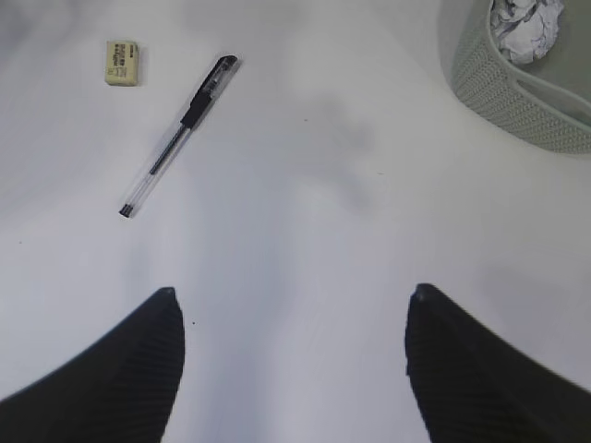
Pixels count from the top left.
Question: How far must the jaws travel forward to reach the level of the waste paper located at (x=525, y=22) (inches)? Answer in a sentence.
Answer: The approach-axis offset between the TCP and the waste paper located at (x=525, y=22) is 10.1in.

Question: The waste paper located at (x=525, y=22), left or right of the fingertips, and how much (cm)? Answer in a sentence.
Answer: The left-right offset of the waste paper located at (x=525, y=22) with respect to the end effector is 17.7cm right.

